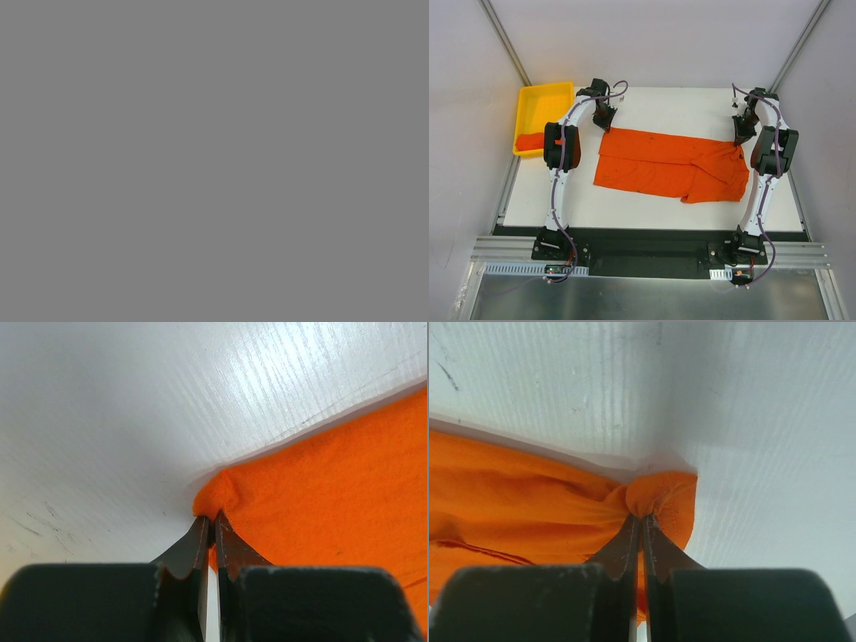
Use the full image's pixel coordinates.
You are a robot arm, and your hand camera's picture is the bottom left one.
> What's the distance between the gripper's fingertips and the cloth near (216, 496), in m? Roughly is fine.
0.02 meters
